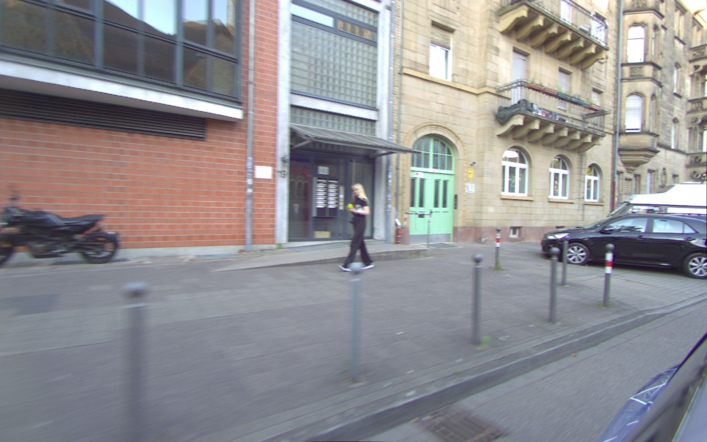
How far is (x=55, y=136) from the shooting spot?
698cm

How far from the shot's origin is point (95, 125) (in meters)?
7.28

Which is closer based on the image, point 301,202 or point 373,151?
point 373,151

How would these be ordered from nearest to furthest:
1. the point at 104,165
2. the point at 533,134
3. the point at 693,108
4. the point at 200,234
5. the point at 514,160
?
the point at 104,165
the point at 200,234
the point at 533,134
the point at 514,160
the point at 693,108

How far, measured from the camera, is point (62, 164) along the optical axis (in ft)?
23.2

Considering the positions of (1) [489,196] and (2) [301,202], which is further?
(1) [489,196]

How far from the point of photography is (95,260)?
678 cm

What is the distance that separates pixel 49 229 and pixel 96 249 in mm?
752

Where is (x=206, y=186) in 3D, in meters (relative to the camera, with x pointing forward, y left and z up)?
(8.49, 3.31, 0.68)

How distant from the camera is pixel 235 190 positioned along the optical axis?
885 cm

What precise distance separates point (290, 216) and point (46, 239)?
6.53 m

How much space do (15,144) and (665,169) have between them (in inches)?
1225

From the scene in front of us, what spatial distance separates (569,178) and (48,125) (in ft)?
61.4

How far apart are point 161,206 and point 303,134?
3.54 meters

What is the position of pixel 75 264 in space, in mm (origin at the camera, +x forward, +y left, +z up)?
(6521, 4878, -822)

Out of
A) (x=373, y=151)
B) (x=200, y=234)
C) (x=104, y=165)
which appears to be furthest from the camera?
(x=373, y=151)

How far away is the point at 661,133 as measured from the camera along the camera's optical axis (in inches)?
902

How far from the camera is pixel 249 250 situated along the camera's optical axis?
8.93m

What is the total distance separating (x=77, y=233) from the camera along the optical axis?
643 centimetres

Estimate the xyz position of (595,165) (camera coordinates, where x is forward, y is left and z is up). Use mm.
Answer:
(18916, -12759, 2527)

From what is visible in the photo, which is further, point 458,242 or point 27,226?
point 458,242

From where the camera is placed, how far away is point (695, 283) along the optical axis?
7.86m

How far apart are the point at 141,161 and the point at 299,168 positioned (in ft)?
16.6
